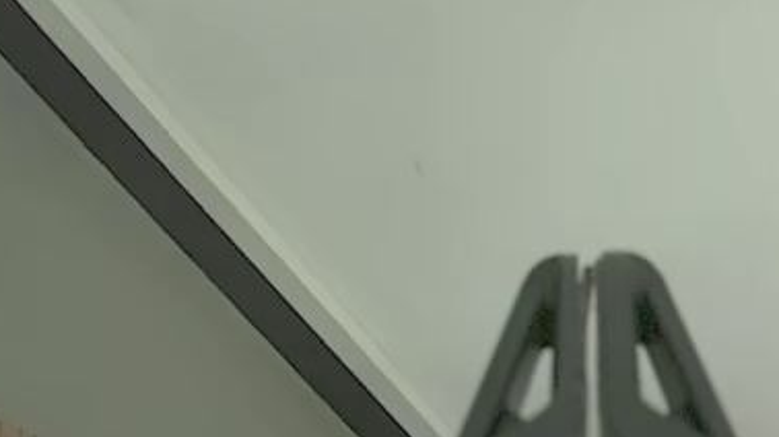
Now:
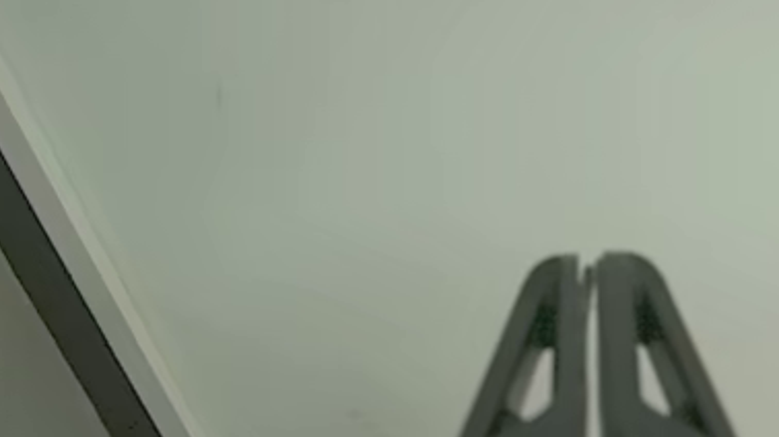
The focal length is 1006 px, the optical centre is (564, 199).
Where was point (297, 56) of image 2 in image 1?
[475, 106]
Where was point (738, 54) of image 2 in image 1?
out of view
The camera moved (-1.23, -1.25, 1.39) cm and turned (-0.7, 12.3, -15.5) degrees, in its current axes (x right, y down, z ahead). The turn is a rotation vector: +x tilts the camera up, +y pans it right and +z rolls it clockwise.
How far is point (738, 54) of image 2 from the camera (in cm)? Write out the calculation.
Same point in image 1: out of view, so can't triangulate
Estimated depth ≈ 61.0 cm
